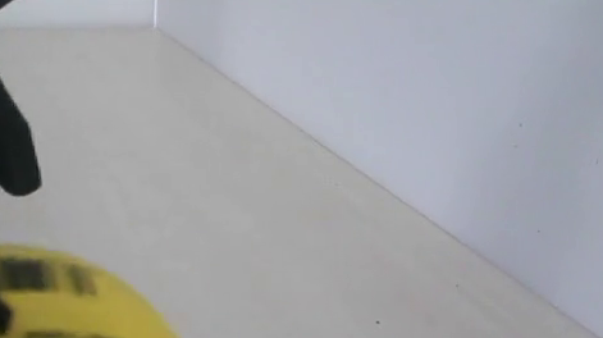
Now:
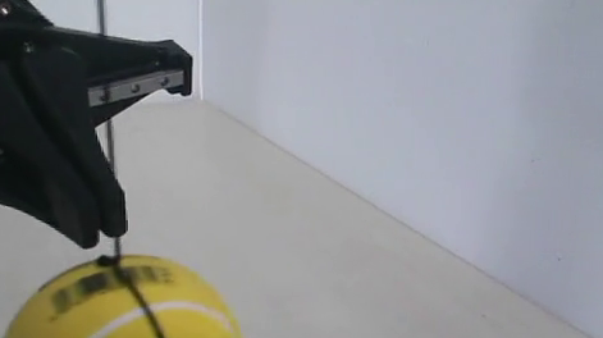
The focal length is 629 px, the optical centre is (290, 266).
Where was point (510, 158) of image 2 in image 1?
[500, 122]
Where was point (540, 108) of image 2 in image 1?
[540, 70]
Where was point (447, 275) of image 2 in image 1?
[420, 243]
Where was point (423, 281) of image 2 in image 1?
[396, 247]
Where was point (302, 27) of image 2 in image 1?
out of view
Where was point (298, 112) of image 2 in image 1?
[265, 51]
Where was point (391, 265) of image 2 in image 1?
[362, 229]
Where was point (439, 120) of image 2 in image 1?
[425, 74]
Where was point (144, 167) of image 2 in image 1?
[90, 100]
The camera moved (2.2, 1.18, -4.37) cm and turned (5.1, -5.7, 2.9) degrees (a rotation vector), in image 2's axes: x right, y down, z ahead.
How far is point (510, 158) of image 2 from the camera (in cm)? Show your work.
Match in image 1: (500, 122)
Lens distortion: small
Without the rotation = (500, 122) rotated by (-5.1, 5.7, -2.9) degrees = (561, 163)
Shift in x = 561 - 510 = 51 px
Pixels from centre = 561 - 290 = 271 px
Depth = (focal length * move right - pixels from centre * move ahead) / shift = (629 * 2.2 - 271 * (-4.37)) / 51 = (1383.8 - (-1184.27)) / 51 = 2568.07 / 51 = 50.4 cm
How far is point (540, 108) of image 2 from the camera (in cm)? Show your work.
Match in image 1: (540, 70)
Lens distortion: small
Without the rotation = (540, 70) rotated by (-5.1, 5.7, -2.9) degrees = (599, 109)
Shift in x = 599 - 540 = 59 px
Pixels from centre = 599 - 290 = 309 px
Depth = (focal length * move right - pixels from centre * move ahead) / shift = (629 * 2.2 - 309 * (-4.37)) / 59 = (1383.8 - (-1350.33)) / 59 = 2734.13 / 59 = 46.3 cm
